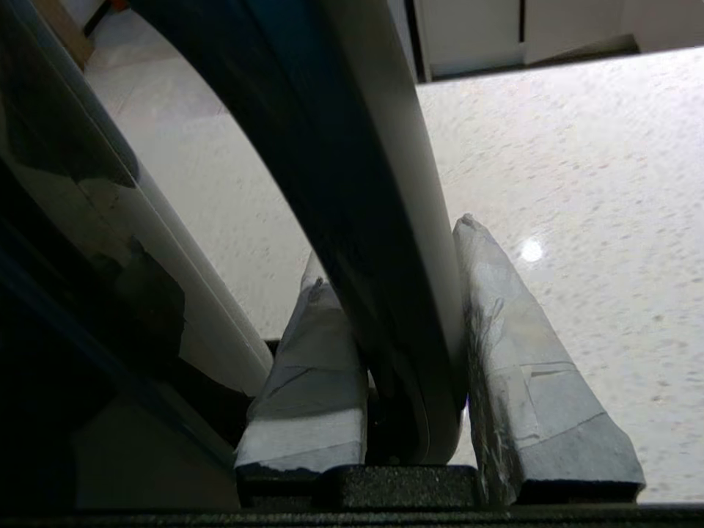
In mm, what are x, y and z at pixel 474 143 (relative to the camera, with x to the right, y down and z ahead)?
(97, -95, 368)

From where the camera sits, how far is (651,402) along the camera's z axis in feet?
0.750

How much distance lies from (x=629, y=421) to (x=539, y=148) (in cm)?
20.3

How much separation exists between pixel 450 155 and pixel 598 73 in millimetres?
144

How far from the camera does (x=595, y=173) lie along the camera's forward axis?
0.318 metres

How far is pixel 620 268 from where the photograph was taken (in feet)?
0.897

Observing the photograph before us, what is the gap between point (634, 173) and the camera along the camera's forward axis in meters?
0.309

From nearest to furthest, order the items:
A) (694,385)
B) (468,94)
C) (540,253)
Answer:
(694,385) → (540,253) → (468,94)

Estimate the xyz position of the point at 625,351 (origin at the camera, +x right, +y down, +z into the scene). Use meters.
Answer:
(0.146, 0.047, 0.246)

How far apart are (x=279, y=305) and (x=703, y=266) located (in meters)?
0.261

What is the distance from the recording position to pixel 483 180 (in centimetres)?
34.2

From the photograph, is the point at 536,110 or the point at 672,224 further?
the point at 536,110

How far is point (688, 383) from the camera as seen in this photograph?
8.99 inches

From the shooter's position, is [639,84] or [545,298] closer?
[545,298]

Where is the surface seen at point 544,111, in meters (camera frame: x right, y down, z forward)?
(0.152, -0.120, 0.367)

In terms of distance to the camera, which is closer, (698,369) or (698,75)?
(698,369)

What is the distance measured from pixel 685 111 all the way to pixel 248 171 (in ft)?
1.138

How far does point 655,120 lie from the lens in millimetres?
332

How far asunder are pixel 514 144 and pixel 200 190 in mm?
269

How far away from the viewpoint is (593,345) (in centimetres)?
25.2

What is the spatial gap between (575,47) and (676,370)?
1524 mm

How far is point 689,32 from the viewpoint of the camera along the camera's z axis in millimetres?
1054

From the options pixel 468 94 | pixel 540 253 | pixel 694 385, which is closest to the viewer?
pixel 694 385
